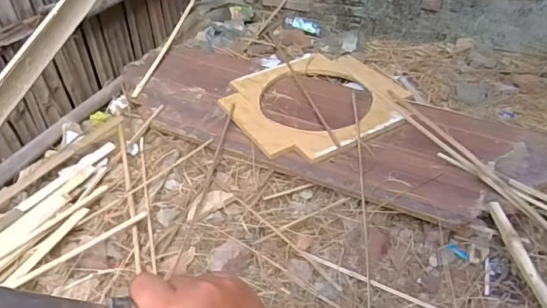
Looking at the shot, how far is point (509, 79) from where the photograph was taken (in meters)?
1.43

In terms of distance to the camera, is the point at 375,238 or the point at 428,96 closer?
the point at 375,238

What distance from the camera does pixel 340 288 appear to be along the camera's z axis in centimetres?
96.3

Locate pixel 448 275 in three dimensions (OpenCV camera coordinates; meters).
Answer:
(0.367, 0.255, 0.971)

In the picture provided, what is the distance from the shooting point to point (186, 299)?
0.33 metres

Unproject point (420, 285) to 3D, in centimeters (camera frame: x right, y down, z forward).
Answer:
(30.6, 27.2, 95.9)

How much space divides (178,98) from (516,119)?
3.214 ft

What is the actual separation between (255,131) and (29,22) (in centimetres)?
63.4

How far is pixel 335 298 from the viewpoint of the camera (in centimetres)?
95.3

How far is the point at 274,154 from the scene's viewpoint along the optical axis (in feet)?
3.89

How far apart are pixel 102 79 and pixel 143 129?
27.1cm

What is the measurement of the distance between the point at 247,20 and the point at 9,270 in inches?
48.13

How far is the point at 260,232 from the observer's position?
106.5 centimetres

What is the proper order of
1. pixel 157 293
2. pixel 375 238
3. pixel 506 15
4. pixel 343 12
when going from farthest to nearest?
pixel 343 12 > pixel 506 15 > pixel 375 238 > pixel 157 293

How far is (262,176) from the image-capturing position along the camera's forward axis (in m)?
1.17

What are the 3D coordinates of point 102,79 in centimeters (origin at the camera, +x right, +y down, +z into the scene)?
(-54.7, -23.7, 147.4)

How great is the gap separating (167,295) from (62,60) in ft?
3.89

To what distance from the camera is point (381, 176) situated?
108.6 cm

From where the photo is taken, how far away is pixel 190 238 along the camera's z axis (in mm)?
1053

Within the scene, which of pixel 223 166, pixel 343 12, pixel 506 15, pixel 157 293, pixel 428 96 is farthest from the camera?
pixel 343 12

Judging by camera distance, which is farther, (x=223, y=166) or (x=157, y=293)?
(x=223, y=166)

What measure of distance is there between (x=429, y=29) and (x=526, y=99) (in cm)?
43.4

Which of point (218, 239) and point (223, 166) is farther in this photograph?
point (223, 166)
